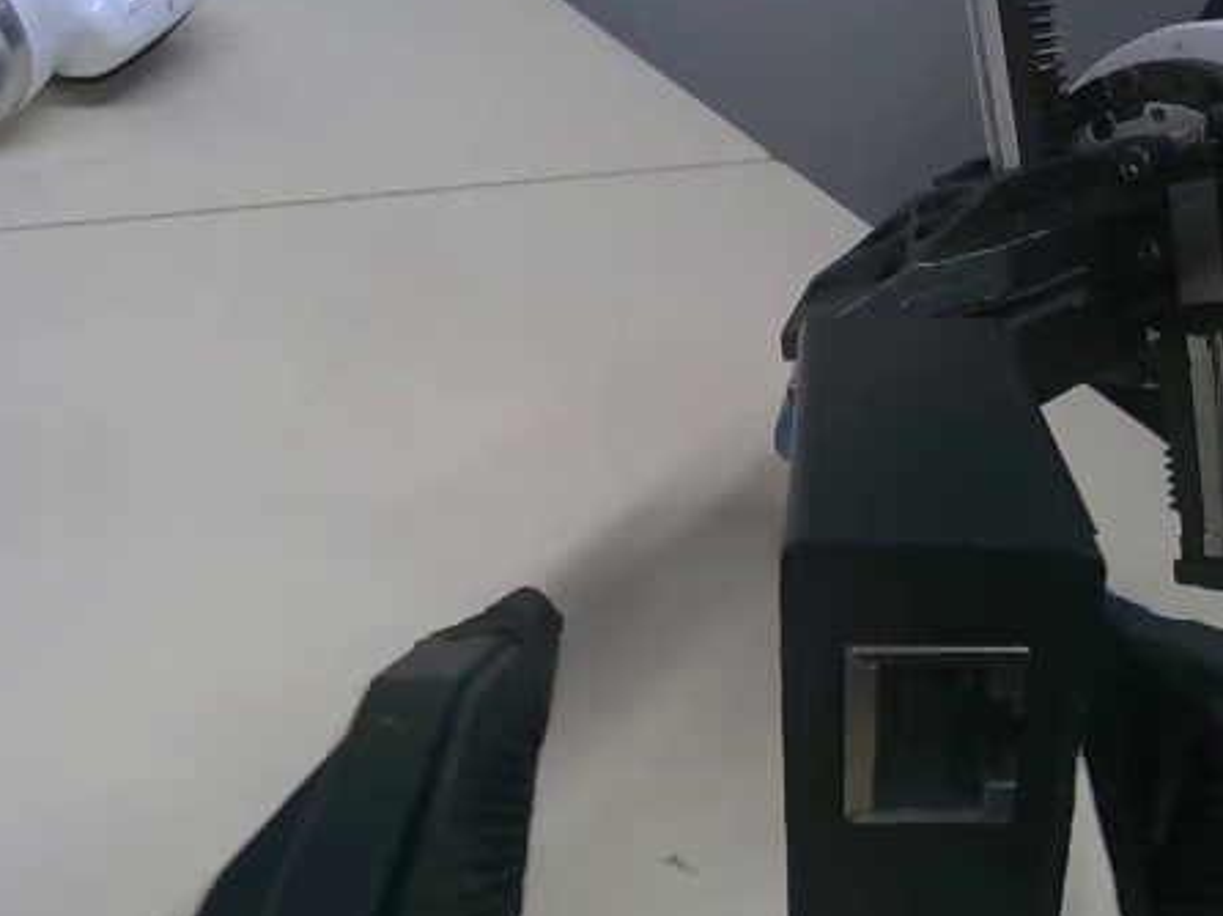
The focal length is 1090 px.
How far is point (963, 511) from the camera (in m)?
0.081
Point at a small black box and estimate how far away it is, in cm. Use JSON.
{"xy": [928, 706], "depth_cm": 8.0}
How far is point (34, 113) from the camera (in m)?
0.300
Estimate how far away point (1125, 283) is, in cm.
15.8
